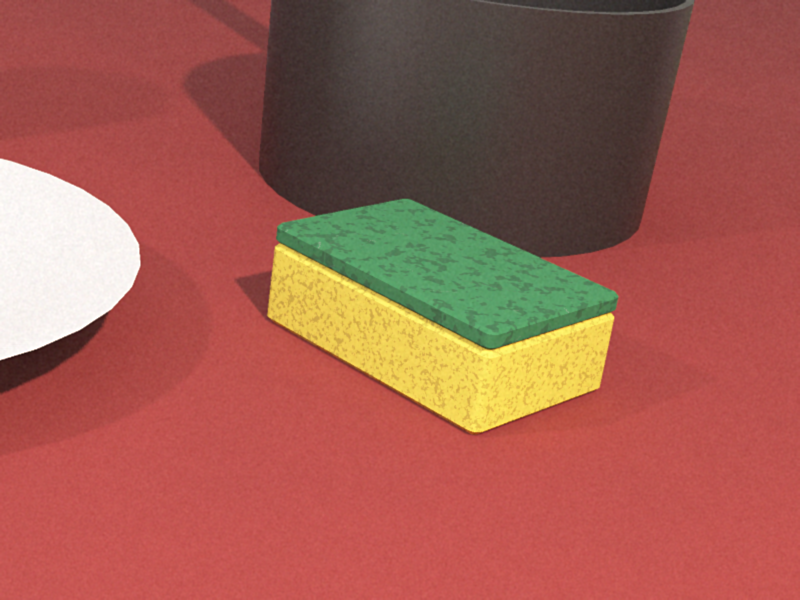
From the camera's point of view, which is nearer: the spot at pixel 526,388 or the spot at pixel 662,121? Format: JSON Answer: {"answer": "spot at pixel 526,388"}
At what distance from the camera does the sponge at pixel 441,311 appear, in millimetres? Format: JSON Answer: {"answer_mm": 413}
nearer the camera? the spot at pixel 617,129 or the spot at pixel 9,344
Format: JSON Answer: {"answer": "spot at pixel 9,344"}
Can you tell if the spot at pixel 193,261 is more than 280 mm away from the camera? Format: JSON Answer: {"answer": true}
